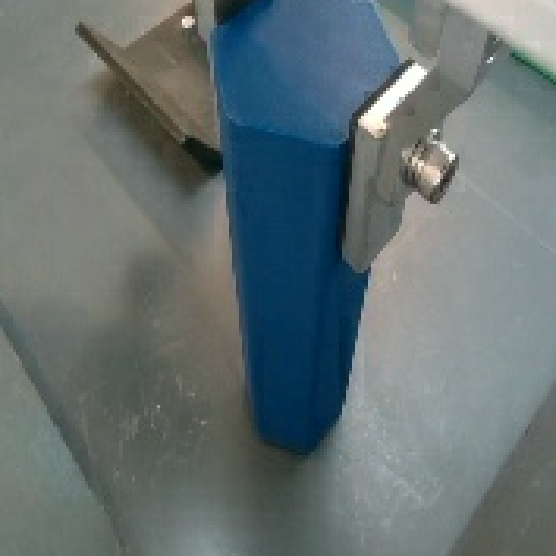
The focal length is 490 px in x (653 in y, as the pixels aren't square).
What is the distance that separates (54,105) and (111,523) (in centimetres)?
23.2

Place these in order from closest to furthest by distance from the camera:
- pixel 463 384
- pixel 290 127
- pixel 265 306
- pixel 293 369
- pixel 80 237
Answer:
pixel 290 127, pixel 265 306, pixel 293 369, pixel 463 384, pixel 80 237

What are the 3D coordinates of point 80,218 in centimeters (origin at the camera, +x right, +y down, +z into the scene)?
(-12.2, -2.8, 30.2)

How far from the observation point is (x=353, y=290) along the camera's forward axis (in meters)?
0.17

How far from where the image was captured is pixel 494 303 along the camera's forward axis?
0.27 m

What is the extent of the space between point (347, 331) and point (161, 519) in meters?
0.11

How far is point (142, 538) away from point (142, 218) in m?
0.14

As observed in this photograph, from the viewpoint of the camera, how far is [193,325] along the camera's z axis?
0.876 feet

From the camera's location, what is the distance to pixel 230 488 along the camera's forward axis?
0.23 m

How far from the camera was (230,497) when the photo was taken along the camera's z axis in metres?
0.23

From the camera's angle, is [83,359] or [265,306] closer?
[265,306]

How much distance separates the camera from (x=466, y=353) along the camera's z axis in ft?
0.84

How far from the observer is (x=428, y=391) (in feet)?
0.81

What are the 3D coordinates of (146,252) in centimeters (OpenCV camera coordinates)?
(-7.8, -1.1, 28.9)

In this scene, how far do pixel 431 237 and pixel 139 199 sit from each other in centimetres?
18.0

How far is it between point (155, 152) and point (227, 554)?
19.7cm

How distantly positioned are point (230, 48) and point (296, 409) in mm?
115

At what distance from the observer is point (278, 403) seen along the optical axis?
0.668 feet

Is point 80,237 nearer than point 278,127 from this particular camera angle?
No

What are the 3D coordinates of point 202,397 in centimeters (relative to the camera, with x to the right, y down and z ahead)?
(-3.8, 4.5, 24.9)

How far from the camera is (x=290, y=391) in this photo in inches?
7.64

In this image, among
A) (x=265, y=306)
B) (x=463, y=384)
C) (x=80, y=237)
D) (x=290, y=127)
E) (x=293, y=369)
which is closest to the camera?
(x=290, y=127)

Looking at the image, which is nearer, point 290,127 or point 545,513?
point 290,127
